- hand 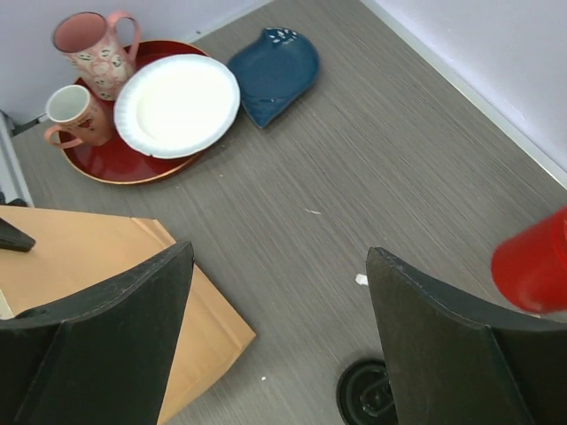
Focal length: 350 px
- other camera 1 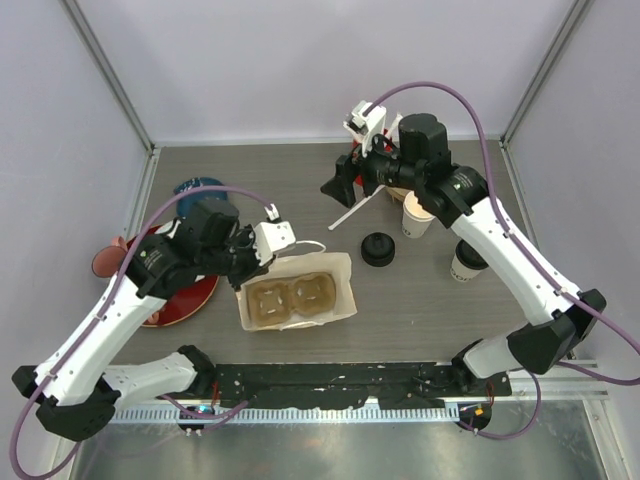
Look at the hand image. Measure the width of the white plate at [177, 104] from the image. 0.207 m
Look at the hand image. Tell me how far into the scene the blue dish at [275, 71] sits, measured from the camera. 0.600 m
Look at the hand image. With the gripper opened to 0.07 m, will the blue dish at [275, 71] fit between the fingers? nope
